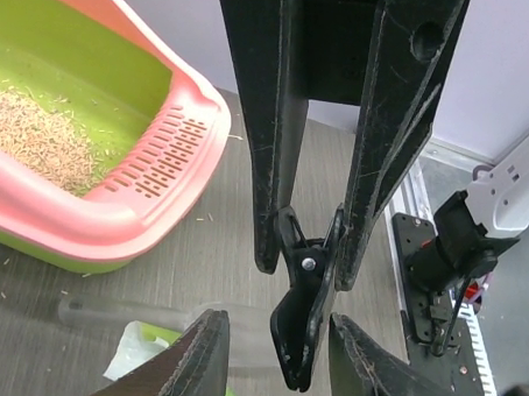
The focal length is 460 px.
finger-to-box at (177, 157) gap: 32.8 cm
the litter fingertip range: 44.7 cm
